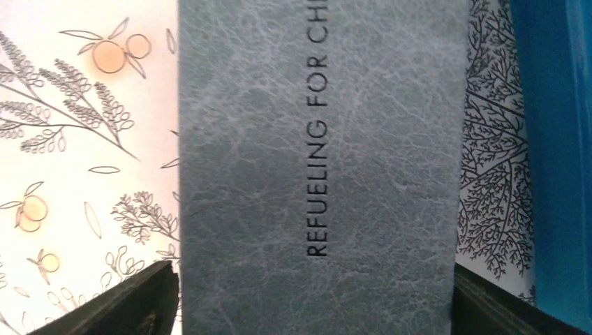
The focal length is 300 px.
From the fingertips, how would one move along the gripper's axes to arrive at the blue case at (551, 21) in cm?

6.6 centimeters right, 7.3 centimeters up, 2.0 centimeters forward

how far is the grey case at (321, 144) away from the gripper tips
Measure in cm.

approximately 4.9 centimeters

